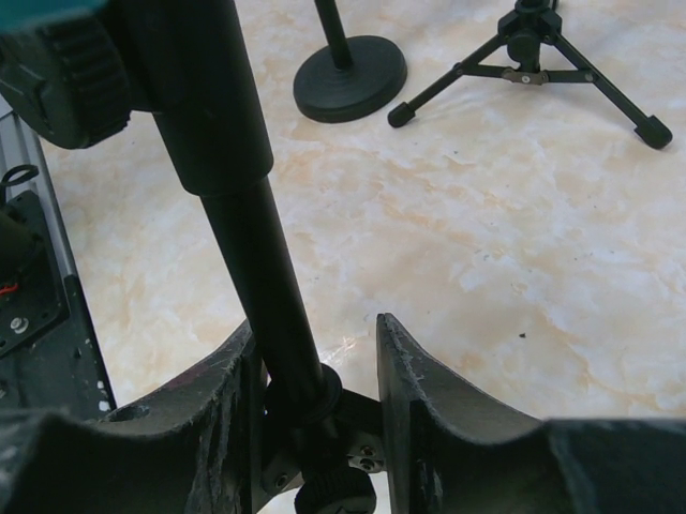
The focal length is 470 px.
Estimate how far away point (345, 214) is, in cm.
35.9
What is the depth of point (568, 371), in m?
0.253
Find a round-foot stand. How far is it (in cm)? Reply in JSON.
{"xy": [340, 95], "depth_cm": 41.5}
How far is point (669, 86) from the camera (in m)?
0.336
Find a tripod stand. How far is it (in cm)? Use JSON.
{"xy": [530, 27], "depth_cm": 31.9}
